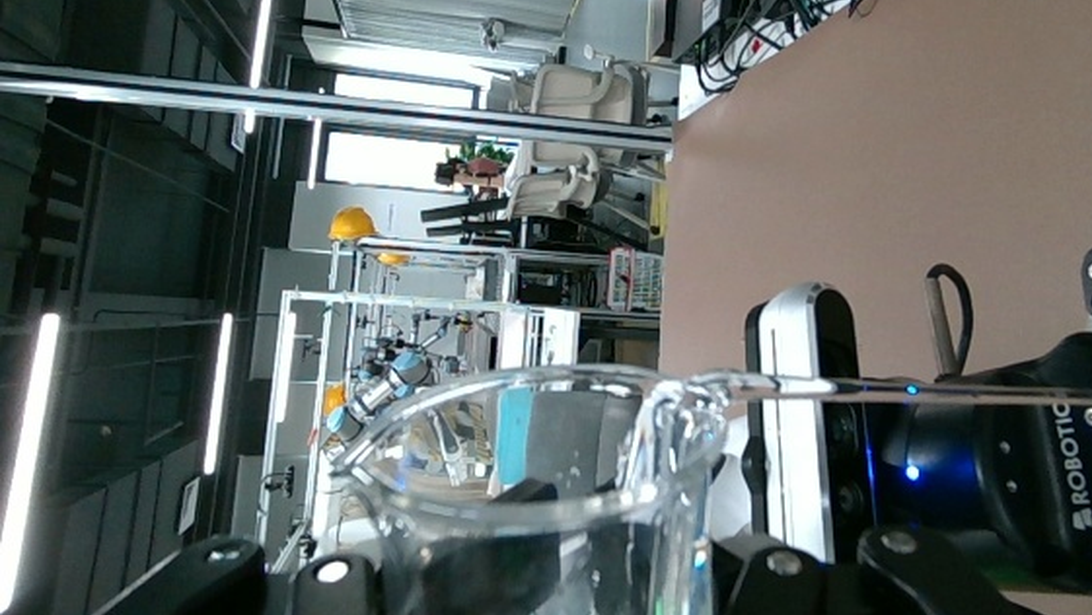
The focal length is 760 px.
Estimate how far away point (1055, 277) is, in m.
0.516
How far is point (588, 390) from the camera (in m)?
0.171
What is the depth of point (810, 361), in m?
0.237
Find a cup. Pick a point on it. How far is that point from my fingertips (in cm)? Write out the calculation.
Where the fingertips would meet: at (577, 489), depth ≈ 16.4 cm
Cup: at (551, 534), depth ≈ 10.6 cm
Ahead = object depth − fingertip depth = 10.6 − 16.4 = -5.8 cm
Right of the fingertips ≈ 0.0 cm
Down from the fingertips ≈ -1.5 cm
Distance = √(ahead² + right² + down²) = √((-5.8)² + 0.0² + (-1.5)²) = 6.0 cm
